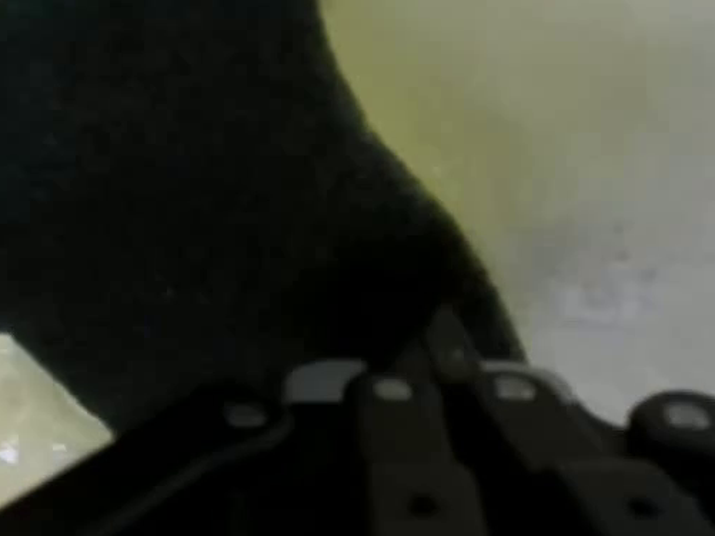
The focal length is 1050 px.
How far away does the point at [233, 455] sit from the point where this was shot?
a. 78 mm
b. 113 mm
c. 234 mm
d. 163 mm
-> b. 113 mm
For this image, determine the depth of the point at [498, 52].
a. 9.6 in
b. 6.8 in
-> b. 6.8 in
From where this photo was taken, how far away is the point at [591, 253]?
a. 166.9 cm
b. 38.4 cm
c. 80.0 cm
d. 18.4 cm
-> d. 18.4 cm
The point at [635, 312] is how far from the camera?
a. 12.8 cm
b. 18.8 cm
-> b. 18.8 cm
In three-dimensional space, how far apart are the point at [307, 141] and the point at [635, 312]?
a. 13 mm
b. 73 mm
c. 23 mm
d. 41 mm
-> b. 73 mm
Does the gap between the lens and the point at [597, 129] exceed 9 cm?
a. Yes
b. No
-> a. Yes
